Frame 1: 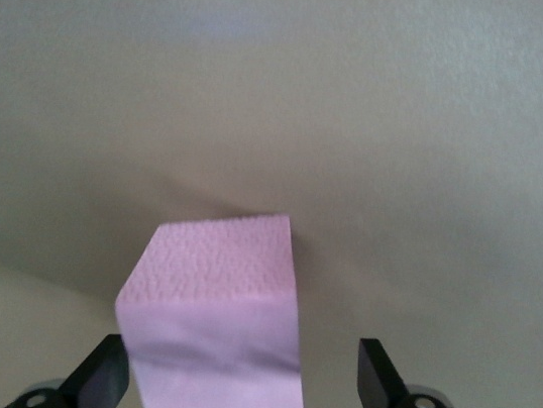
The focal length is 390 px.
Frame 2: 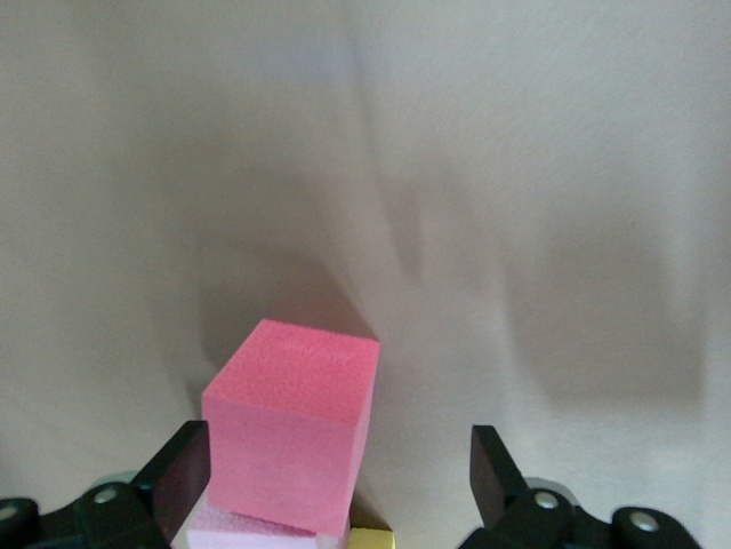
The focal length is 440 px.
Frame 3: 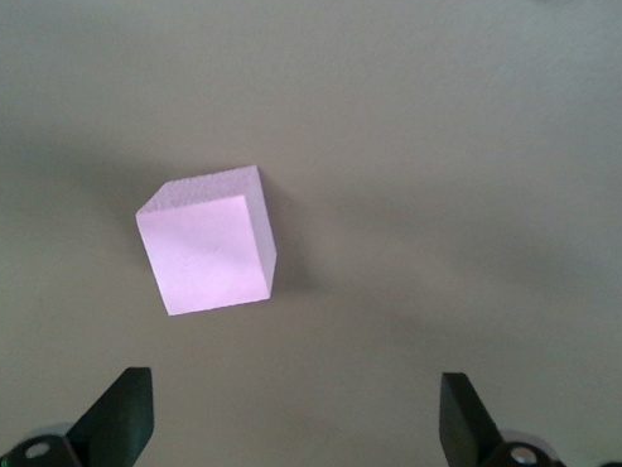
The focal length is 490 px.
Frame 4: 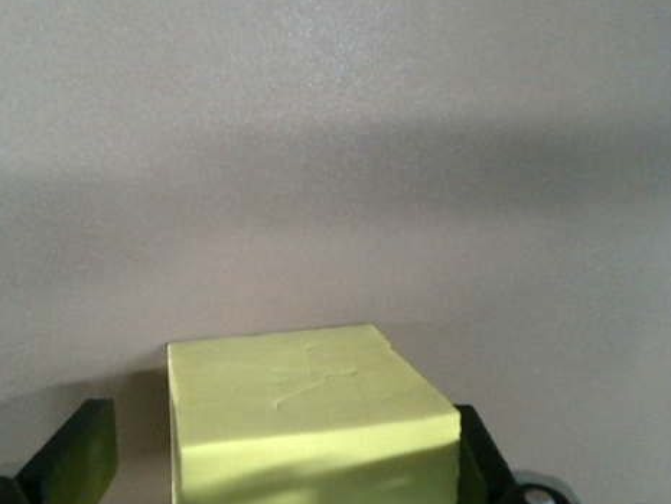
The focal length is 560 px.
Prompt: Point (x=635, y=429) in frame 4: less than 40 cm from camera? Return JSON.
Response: {"result": true}

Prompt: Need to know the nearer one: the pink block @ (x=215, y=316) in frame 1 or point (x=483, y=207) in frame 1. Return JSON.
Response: {"result": "pink block @ (x=215, y=316) in frame 1"}

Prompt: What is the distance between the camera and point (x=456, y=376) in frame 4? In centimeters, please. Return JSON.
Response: {"result_cm": 19.3}

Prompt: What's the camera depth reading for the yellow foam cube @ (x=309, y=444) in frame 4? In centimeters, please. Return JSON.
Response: {"result_cm": 12.0}

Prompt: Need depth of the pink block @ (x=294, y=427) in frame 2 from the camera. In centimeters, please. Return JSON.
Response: {"result_cm": 16.3}

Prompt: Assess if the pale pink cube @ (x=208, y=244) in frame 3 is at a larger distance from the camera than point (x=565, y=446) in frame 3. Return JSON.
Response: {"result": false}

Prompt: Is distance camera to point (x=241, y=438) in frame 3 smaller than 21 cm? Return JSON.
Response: {"result": false}

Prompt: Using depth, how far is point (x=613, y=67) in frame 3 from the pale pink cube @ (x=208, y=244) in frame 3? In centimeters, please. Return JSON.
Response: {"result_cm": 25.8}

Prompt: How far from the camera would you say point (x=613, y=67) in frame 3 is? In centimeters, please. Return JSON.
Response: {"result_cm": 27.9}

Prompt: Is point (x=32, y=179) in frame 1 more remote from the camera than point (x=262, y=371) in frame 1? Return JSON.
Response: {"result": true}

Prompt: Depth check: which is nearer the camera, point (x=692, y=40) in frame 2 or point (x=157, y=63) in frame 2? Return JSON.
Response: {"result": "point (x=692, y=40) in frame 2"}

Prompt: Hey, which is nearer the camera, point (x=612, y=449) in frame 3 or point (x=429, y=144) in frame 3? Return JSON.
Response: {"result": "point (x=429, y=144) in frame 3"}

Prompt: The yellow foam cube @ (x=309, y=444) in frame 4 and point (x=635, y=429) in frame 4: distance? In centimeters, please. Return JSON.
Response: {"result_cm": 16.2}

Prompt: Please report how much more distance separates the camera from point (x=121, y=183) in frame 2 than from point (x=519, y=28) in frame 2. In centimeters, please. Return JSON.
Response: {"result_cm": 4.6}

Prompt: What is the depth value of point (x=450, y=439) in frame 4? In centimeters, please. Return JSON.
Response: {"result_cm": 13.0}

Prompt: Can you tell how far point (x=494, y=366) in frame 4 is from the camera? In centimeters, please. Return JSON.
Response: {"result_cm": 19.7}

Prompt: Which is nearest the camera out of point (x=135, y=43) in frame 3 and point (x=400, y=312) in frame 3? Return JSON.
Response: {"result": "point (x=135, y=43) in frame 3"}

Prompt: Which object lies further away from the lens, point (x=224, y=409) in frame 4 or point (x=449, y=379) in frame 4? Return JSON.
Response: {"result": "point (x=449, y=379) in frame 4"}

